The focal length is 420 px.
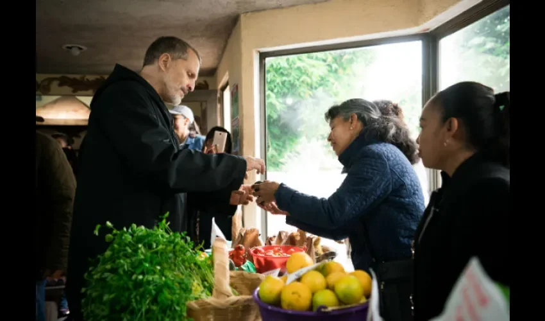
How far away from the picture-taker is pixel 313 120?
3.36 m

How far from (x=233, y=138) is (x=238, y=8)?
1190mm

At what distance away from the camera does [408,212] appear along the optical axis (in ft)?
5.19

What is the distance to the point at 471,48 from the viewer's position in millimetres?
2389

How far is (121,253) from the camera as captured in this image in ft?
3.46

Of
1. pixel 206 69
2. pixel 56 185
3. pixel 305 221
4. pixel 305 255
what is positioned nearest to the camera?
pixel 305 255

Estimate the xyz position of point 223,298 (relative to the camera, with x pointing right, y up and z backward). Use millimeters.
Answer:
(-125, -352, -1075)

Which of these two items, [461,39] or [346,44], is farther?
[346,44]

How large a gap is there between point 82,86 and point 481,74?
5.16 metres

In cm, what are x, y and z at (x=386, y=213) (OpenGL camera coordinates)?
(43, -20, -158)

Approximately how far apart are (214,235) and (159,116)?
974mm

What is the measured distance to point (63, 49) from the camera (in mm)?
4469

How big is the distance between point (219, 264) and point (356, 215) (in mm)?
646

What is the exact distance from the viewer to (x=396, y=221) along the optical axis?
1.56 m

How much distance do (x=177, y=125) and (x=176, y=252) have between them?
2583 millimetres

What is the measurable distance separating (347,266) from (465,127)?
4.67 ft

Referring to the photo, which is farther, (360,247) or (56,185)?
(56,185)

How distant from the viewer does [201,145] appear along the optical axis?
156 inches

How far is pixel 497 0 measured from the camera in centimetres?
210

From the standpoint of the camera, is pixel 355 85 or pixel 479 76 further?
pixel 355 85

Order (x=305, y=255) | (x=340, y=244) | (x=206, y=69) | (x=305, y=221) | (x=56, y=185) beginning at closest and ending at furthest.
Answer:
(x=305, y=255), (x=305, y=221), (x=56, y=185), (x=340, y=244), (x=206, y=69)

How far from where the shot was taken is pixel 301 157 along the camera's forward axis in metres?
3.44

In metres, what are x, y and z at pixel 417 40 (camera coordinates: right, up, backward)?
(0.96, 0.79, -2.81)
